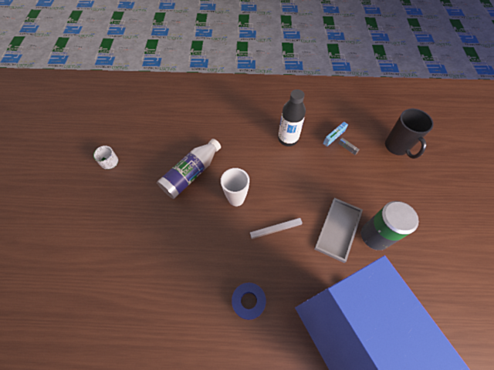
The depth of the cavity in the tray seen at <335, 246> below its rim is 8 millimeters.
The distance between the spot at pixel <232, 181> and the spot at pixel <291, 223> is 163 millimeters.
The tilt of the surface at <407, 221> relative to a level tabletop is 0 deg.
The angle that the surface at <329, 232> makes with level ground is 0 deg.
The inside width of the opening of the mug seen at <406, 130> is 69 millimeters.
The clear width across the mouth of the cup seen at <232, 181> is 54 millimeters.
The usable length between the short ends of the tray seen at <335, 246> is 124 millimeters.
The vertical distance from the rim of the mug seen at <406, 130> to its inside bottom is 95 millimeters.
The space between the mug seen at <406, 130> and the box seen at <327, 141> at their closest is 106 millimeters.
